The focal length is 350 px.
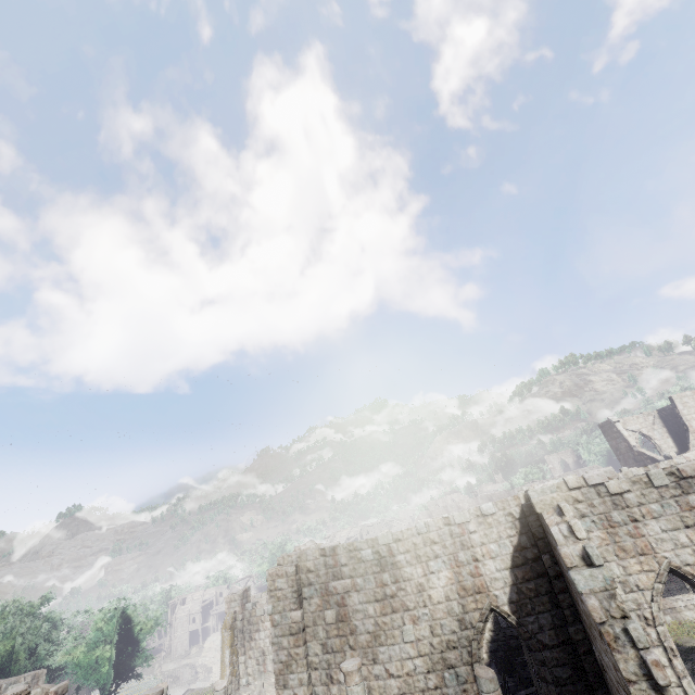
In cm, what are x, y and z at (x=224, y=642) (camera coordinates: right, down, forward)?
(-769, 1839, 2167)

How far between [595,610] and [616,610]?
405 millimetres

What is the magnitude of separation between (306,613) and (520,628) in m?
7.37

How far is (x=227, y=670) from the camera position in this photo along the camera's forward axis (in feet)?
68.9

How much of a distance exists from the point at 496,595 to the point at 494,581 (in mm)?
389

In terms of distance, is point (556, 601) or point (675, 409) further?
point (675, 409)

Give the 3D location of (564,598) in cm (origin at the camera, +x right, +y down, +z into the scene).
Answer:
(650, 754, 1042)

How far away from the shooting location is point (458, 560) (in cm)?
1204

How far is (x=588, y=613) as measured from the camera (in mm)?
7625

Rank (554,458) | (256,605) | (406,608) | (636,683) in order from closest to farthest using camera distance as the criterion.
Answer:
(636,683) < (406,608) < (256,605) < (554,458)

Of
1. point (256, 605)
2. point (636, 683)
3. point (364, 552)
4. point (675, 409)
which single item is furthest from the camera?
point (675, 409)

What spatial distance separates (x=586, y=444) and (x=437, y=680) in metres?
82.1

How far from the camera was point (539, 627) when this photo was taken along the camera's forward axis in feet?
34.8

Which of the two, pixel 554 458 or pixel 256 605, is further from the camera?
pixel 554 458

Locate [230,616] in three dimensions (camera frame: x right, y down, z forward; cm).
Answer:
(-764, 1758, 2273)

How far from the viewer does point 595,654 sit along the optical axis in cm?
866

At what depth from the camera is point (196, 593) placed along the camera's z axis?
75250mm

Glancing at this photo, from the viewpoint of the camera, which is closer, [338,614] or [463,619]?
[463,619]

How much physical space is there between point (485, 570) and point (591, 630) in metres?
3.72

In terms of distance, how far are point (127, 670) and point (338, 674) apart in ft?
91.8

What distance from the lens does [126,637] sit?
28938mm

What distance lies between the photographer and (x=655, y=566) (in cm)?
1020

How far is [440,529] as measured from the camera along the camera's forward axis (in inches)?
497
